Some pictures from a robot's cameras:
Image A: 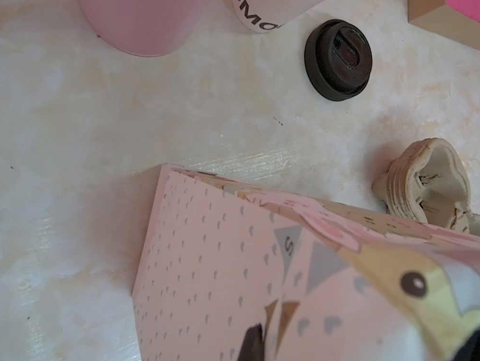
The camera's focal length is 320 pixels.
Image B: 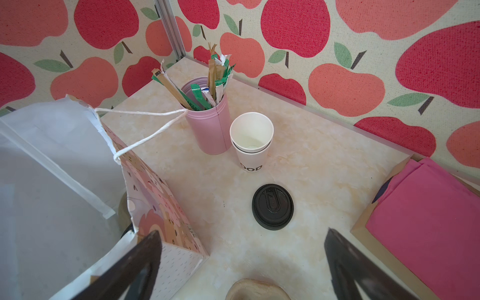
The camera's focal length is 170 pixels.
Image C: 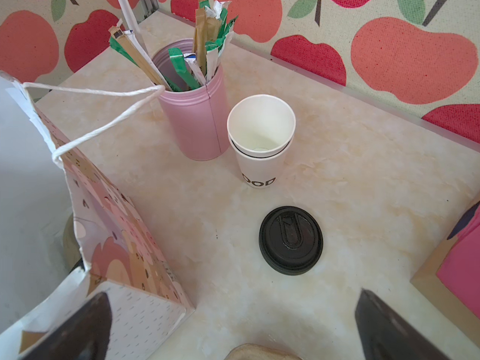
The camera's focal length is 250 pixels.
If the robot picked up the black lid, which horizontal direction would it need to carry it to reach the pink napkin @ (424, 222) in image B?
right
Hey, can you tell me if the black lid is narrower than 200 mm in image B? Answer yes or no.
Yes.
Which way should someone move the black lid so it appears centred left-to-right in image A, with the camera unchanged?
left
